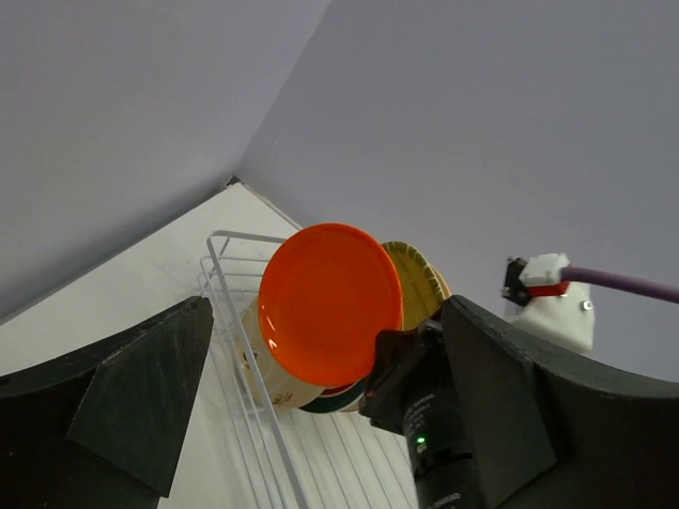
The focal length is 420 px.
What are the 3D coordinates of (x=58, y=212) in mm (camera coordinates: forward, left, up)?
(398, 269, 40)

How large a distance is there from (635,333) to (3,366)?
90.8 cm

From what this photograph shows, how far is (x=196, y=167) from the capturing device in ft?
2.061

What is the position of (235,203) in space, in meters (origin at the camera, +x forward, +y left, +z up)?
(0.737, 0.182, 0.089)

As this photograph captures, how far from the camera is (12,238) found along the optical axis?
368 mm

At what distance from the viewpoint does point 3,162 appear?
29.9 cm

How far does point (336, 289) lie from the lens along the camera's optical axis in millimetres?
394

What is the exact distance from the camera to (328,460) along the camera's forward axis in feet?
1.623

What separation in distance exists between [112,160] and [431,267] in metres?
0.361

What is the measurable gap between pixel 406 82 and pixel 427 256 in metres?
0.307

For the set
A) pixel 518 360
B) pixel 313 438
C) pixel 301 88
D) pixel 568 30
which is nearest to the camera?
pixel 518 360

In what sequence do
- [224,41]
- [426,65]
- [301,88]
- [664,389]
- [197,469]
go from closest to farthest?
1. [664,389]
2. [197,469]
3. [224,41]
4. [426,65]
5. [301,88]

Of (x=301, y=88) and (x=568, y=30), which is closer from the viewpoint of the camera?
(x=568, y=30)

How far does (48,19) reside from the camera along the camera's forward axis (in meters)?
0.255

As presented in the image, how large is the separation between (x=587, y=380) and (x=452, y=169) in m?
0.661

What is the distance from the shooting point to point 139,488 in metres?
0.098

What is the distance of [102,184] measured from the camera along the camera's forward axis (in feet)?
1.422

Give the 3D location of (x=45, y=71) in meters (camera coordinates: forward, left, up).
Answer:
(0.278, 0.195, 0.122)

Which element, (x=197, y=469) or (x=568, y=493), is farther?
(x=197, y=469)

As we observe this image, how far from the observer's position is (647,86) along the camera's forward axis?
562mm

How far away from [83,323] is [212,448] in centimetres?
18.6

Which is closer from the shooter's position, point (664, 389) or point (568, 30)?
point (664, 389)

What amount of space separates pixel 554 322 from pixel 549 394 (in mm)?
151
